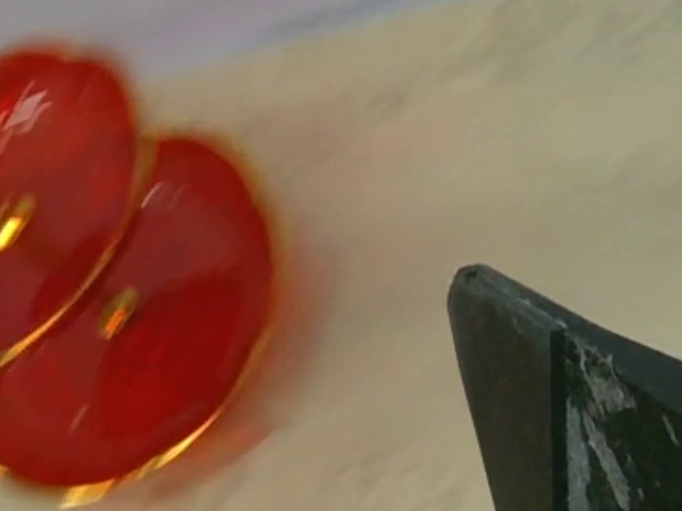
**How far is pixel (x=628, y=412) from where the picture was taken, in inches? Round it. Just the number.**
4

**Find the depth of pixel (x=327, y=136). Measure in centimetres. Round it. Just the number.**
50

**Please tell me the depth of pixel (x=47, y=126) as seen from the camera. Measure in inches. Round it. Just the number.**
13

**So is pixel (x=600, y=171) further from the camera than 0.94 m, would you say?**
no

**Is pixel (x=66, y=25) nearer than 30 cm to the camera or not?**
no

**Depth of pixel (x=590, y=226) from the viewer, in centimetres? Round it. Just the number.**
43

